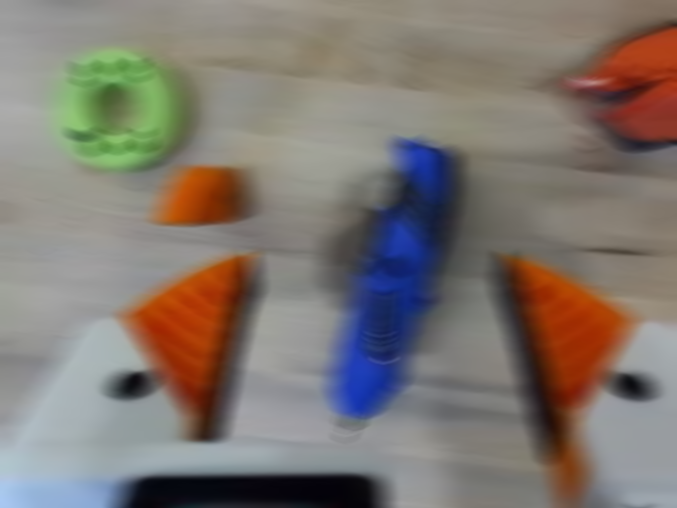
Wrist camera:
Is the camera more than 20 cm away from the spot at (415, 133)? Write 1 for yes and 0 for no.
1
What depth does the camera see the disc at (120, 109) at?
40.0 cm.
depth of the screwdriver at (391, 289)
35.5 cm.
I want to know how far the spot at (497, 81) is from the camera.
37.3 cm.
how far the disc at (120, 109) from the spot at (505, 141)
29.0 cm.
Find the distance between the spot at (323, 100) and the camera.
38.7 cm.
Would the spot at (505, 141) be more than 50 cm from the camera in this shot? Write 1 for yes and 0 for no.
0
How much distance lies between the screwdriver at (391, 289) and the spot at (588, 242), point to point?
15.8 cm.
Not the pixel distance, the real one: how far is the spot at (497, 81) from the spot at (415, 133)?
7.1 cm.
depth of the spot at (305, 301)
40.4 cm.
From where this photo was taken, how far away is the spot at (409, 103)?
38.1 cm.
